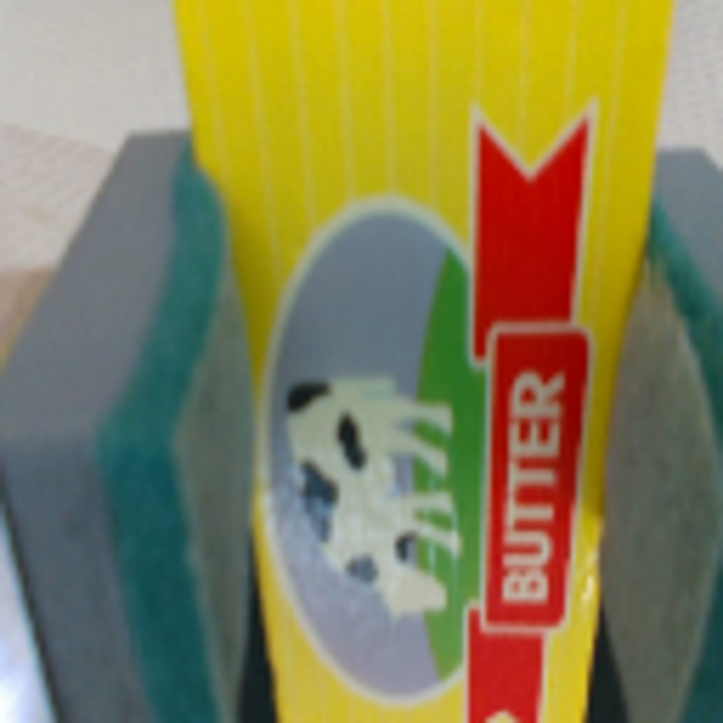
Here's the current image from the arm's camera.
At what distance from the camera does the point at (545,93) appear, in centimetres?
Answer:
6.3 centimetres
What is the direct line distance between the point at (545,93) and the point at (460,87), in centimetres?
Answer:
0.8 centimetres
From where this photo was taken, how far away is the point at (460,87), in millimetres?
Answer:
63 millimetres
